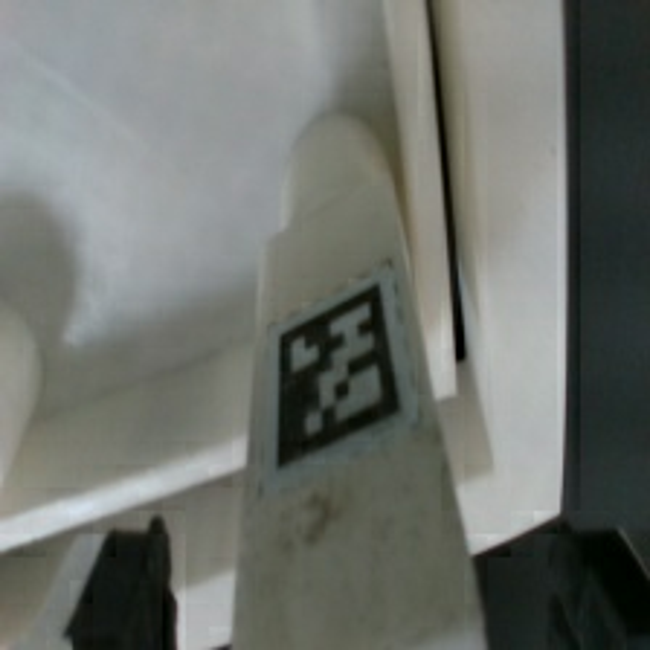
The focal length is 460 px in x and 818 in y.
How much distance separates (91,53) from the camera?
119mm

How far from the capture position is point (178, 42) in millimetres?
119

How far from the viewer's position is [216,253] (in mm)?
140

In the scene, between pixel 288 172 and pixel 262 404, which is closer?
pixel 262 404

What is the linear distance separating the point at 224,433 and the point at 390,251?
0.075 metres

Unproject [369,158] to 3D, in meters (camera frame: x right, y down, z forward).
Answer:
(0.011, -0.024, 0.121)

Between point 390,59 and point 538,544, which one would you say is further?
point 538,544

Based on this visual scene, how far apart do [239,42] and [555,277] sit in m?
0.087

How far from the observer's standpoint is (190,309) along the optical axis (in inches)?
5.74

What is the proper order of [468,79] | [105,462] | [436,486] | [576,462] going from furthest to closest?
[576,462], [105,462], [468,79], [436,486]

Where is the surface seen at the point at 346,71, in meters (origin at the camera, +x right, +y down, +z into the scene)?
(0.005, -0.038, 0.124)

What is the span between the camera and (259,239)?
139 millimetres

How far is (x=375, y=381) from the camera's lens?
7.6cm

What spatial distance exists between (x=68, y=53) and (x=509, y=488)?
0.461 feet

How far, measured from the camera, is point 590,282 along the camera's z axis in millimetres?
154

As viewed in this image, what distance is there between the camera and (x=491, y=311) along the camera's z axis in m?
0.118

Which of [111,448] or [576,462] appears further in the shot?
[576,462]

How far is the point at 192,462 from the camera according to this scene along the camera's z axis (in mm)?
145

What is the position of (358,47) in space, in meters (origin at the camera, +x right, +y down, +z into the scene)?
(0.008, -0.041, 0.122)

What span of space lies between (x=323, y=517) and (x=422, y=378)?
2.0 centimetres

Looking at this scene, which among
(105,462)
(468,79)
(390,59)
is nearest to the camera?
(468,79)

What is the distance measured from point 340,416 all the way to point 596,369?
0.132 meters
